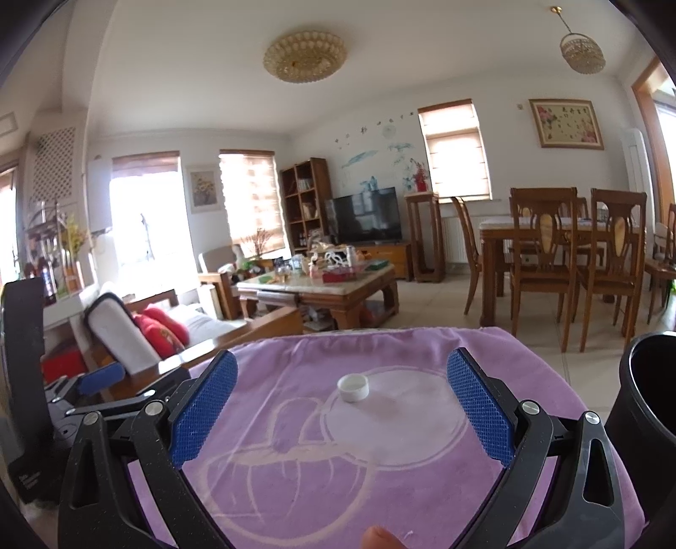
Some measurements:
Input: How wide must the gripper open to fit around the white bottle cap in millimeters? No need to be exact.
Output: 34 millimeters.
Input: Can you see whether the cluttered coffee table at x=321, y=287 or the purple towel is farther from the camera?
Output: The cluttered coffee table.
